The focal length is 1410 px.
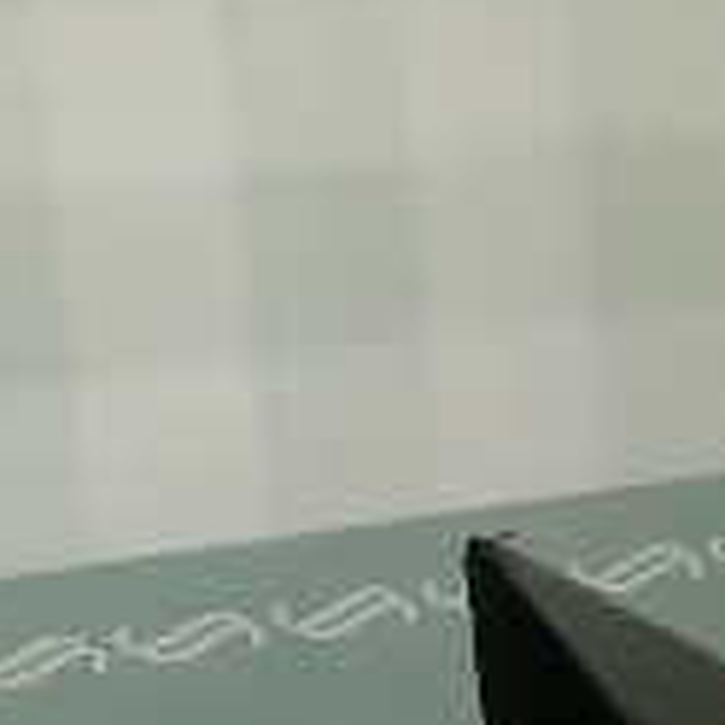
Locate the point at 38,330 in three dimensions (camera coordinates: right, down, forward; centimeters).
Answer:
(-6.7, -0.7, 28.5)

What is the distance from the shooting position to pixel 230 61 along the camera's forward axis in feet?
0.97

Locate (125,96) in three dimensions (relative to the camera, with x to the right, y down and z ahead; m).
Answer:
(-0.049, -0.055, 0.288)

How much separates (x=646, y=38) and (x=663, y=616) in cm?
13.1

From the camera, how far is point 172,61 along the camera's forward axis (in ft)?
0.95

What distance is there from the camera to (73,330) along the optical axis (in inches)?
11.30

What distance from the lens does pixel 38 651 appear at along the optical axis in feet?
0.94

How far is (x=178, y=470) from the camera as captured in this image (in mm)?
295

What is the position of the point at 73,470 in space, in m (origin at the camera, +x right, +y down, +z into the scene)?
(-0.060, 0.023, 0.288)

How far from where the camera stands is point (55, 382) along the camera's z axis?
0.940 ft

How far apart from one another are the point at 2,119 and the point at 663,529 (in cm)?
17.3

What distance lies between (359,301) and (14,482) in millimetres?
83

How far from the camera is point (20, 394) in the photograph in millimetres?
284

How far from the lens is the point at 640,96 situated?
32.2 centimetres

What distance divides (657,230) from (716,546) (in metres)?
0.07

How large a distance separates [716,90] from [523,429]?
89mm

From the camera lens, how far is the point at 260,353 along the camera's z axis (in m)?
0.30

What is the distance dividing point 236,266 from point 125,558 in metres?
0.07
